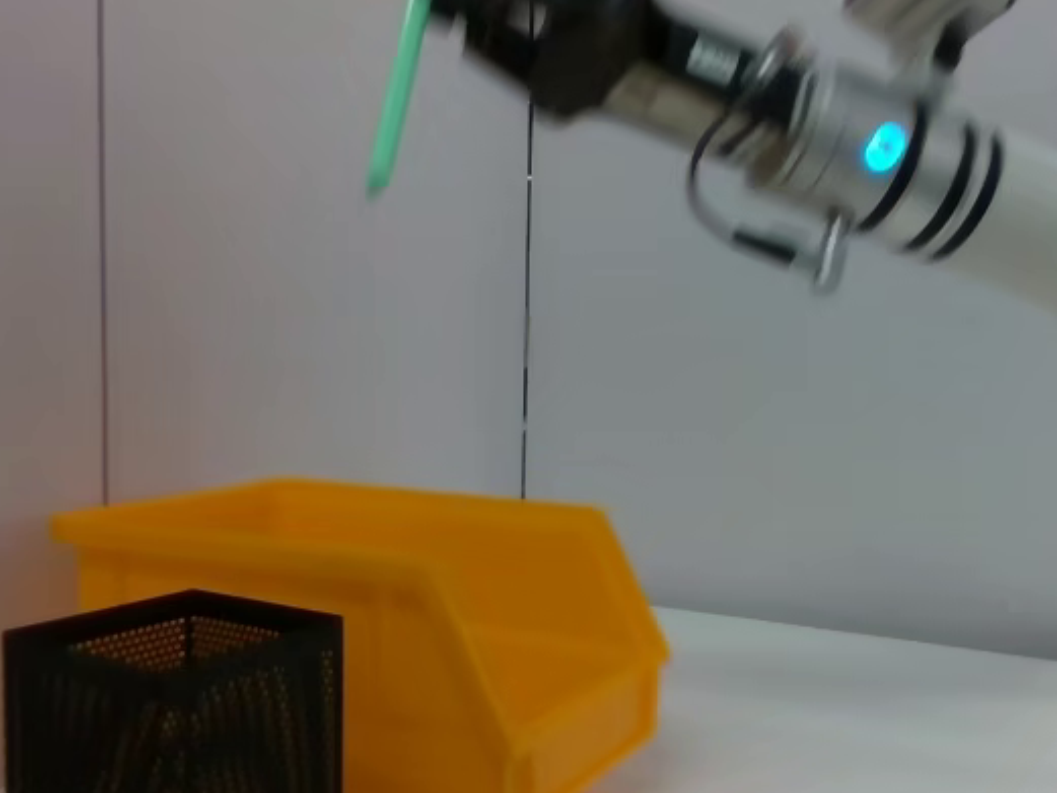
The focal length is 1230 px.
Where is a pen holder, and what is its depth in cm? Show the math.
Pixel: (167, 749)
Edges: (7, 745), (341, 745)
Apparent size = 341 - 7 = 334 px
Physical size ≈ 9.5 cm
Depth = focal length * physical size / apparent size = 1230 * 9.5 / 334 = 35.0 cm
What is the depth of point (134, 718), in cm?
33.4
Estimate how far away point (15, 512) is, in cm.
53.2
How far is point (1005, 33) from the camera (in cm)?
78.2
